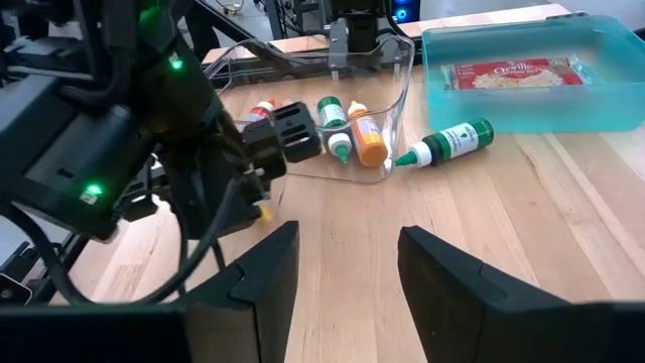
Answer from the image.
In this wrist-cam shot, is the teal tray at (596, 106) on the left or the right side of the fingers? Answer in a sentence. To line up with the teal tray at (596, 106), the gripper must shift right.
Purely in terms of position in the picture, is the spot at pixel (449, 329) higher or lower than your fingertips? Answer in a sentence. In the picture, the spot at pixel (449, 329) appears lower than the fingertips.
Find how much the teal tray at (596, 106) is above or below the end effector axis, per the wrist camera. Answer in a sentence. The vertical component of the teal tray at (596, 106)'s offset from the gripper axis, in the wrist image, is 0.2 in up.
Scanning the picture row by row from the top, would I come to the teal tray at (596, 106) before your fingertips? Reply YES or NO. YES.
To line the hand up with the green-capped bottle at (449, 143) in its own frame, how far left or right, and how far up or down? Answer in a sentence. In the gripper frame, pointing the fingers straight at the green-capped bottle at (449, 143) calls for a shift of 5.3 in right and 1.4 in down.
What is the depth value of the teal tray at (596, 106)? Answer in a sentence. The z-distance from the camera to the teal tray at (596, 106) is 14.3 in.
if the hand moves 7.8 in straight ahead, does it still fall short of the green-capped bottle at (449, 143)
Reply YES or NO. YES
